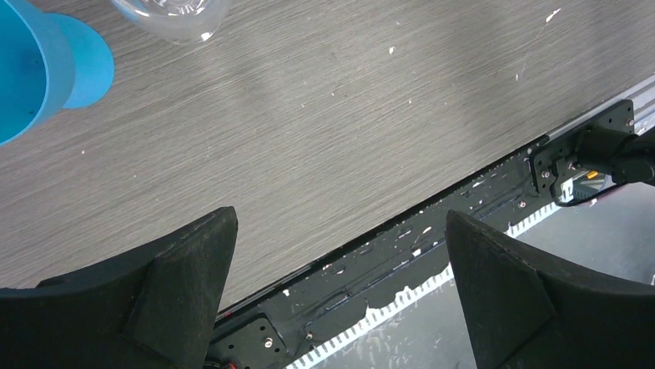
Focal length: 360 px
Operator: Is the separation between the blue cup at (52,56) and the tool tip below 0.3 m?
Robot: yes
